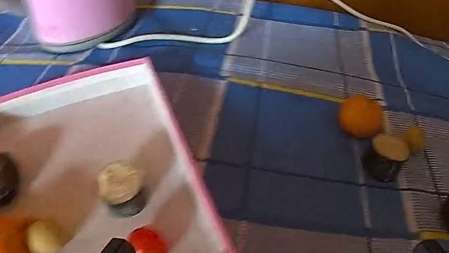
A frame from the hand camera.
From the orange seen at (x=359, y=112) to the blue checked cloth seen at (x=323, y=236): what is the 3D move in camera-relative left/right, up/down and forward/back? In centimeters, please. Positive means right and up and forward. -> [-4.2, -9.2, -6.5]
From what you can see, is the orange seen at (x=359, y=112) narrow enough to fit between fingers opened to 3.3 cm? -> no
